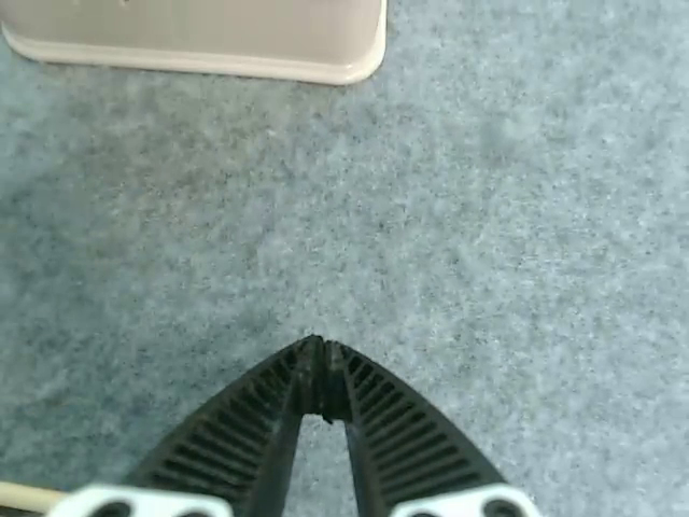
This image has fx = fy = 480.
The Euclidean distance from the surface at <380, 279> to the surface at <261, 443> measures 82 mm.
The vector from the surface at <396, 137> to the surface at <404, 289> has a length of 58 mm.
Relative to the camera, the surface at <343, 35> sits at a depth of 168 mm.
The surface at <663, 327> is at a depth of 162 mm.
